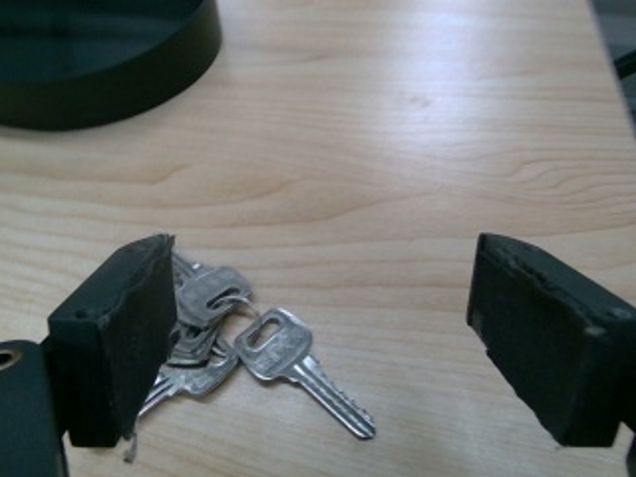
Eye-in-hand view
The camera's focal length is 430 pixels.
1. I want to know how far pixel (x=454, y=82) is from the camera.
23.0 centimetres, roughly.
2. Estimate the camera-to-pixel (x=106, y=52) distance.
Maybe 25.2 centimetres.
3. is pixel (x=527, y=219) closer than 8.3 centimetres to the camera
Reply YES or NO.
NO.
